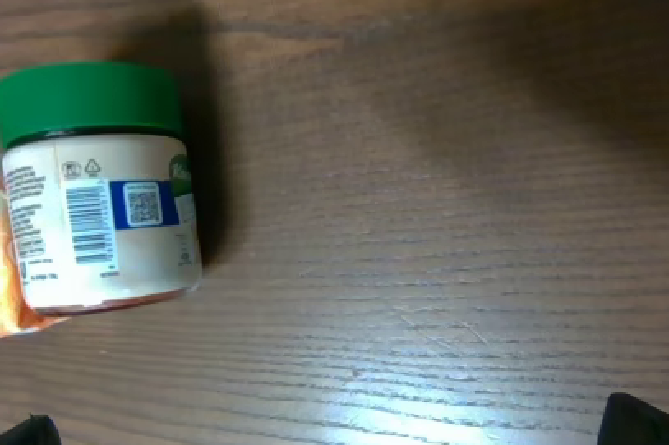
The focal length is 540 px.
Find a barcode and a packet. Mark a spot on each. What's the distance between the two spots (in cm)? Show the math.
Barcode: pixel (86, 196), depth ~ 17.7 cm
Packet: pixel (5, 317), depth ~ 21.1 cm
Difference in the image plane ~ 6.5 cm
Depth difference = 21.1 - 17.7 = 3.4 cm
Total distance = sqrt(difference in the image plane**2 + depth difference**2) = sqrt(6.5**2 + 3.4**2) = 7.3 cm
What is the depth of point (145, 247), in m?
0.186
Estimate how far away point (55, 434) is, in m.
0.095
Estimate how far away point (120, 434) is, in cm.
26.5
